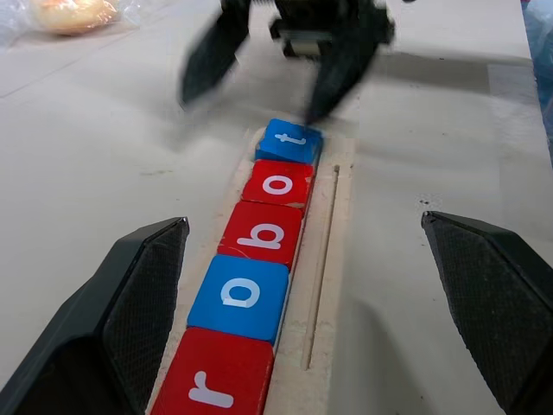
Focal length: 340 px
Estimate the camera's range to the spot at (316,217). approx. 141 mm
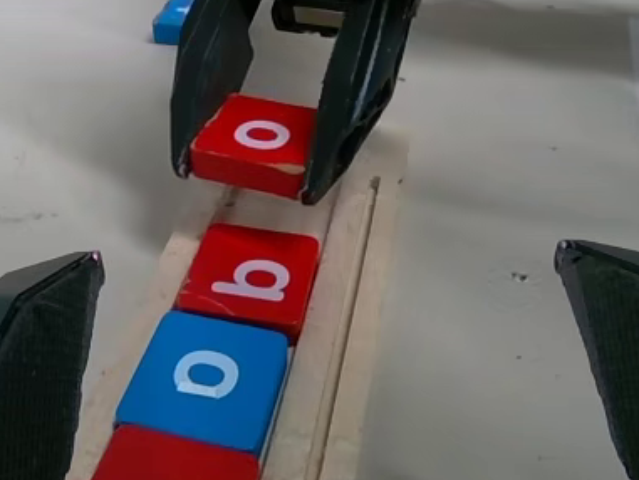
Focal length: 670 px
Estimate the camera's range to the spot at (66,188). approx. 181 mm
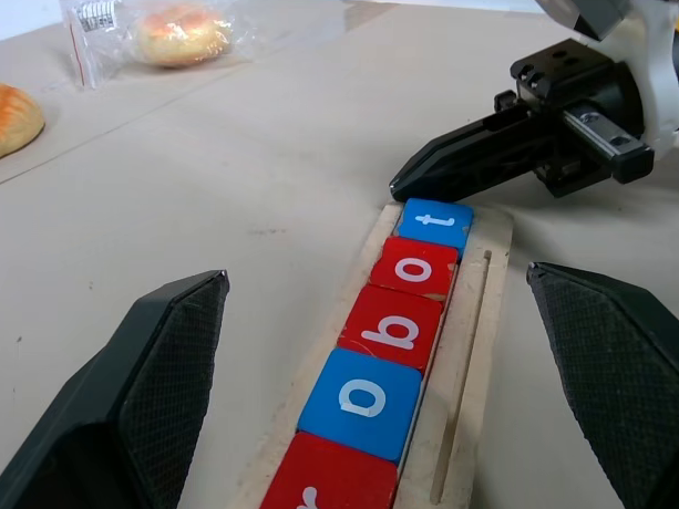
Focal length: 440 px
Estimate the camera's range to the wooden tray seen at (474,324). approx. 143 mm
